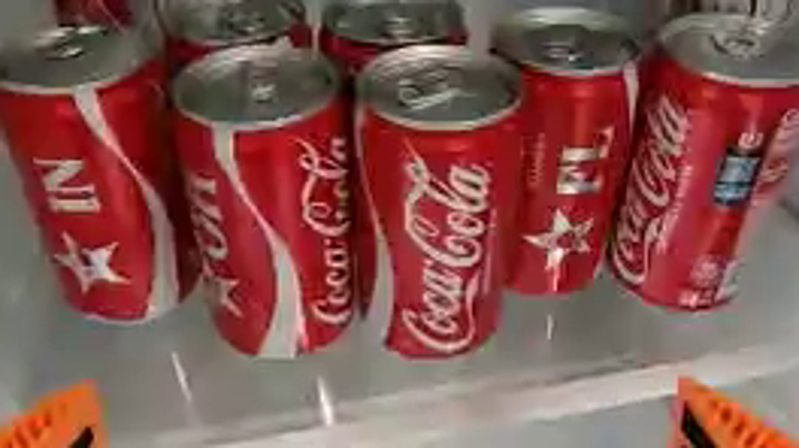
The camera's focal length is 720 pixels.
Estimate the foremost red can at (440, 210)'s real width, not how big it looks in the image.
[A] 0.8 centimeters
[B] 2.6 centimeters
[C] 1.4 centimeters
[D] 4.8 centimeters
D
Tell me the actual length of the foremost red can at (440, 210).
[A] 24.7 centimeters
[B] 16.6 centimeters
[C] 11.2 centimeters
C
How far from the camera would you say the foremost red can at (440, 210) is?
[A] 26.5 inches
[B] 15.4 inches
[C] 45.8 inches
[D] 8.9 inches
D
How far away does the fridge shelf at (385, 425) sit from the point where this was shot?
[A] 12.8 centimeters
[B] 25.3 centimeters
B
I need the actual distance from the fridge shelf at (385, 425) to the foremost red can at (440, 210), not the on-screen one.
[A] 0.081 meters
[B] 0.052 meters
A
